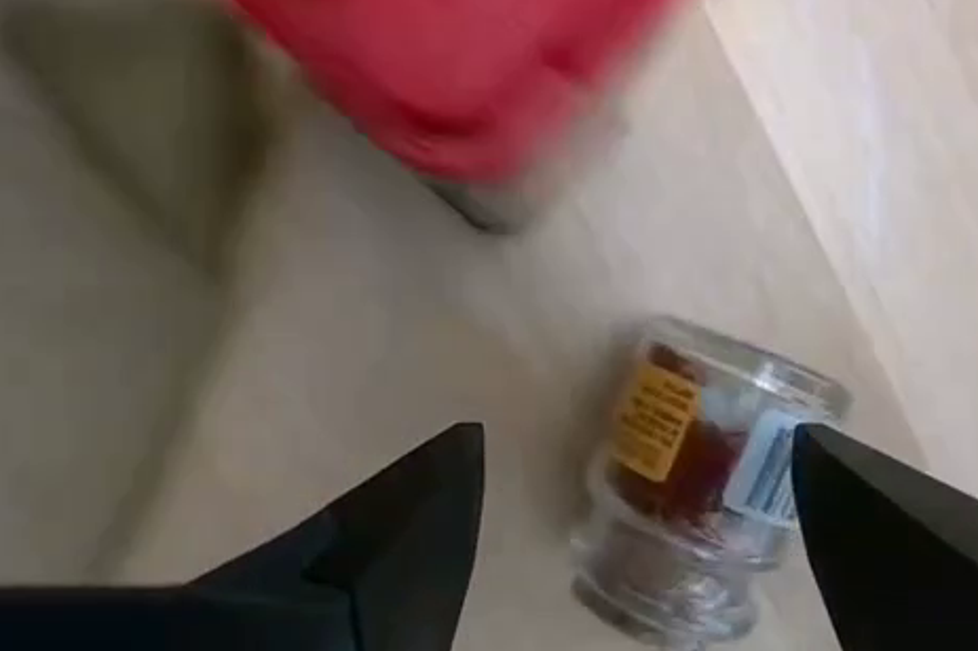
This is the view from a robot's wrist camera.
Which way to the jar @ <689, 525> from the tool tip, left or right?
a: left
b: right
b: right
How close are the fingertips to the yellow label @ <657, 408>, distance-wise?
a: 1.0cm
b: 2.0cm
b: 2.0cm
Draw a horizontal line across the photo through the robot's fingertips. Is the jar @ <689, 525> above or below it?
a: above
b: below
b: below
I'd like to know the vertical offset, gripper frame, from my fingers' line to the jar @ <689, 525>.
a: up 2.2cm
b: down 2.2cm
b: down 2.2cm
